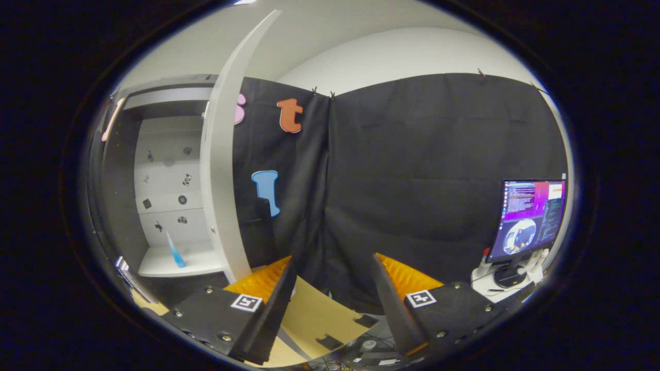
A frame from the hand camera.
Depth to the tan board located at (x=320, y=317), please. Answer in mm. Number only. 487
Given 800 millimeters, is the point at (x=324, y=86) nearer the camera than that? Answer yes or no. no
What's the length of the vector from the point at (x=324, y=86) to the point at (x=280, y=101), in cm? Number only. 73.0
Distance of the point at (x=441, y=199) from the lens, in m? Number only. 0.717
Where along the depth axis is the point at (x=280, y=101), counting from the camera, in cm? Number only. 92.7
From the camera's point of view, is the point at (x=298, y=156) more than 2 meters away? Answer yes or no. no
